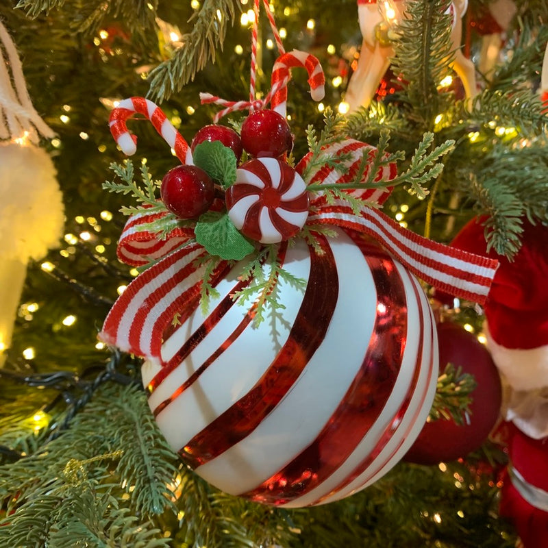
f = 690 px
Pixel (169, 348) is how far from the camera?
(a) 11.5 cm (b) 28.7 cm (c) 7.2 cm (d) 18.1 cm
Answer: b
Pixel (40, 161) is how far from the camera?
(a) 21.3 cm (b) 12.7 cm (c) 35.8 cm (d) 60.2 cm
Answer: c
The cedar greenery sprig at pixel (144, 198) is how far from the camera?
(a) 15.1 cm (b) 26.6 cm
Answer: b
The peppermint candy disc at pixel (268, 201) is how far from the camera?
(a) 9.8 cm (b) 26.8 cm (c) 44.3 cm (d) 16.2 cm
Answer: b
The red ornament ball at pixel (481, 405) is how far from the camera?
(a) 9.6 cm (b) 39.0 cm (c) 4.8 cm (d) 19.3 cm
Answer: b
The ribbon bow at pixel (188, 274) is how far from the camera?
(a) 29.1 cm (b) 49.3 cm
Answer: a
